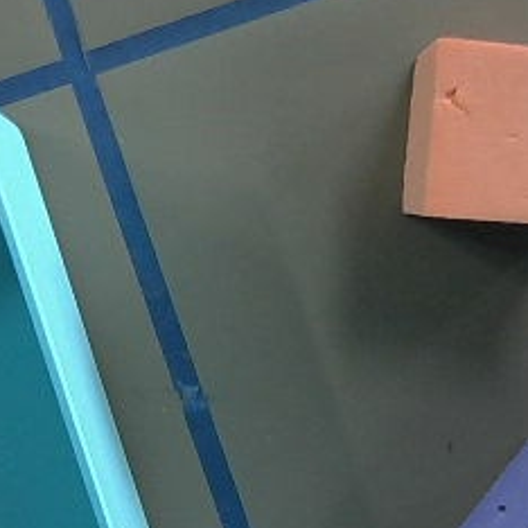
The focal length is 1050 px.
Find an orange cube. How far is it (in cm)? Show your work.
Location: (513, 122)
Opposite edges: (504, 220), (518, 47)
Apparent size = sqrt((518 - 504)**2 + (220 - 47)**2) = 174 px
Real size ~ 5.8 cm
Depth = focal length * real size / apparent size = 1050 * 5.8 / 174 = 35.0 cm
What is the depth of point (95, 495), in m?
0.305
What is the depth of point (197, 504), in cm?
40.5
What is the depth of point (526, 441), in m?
0.408
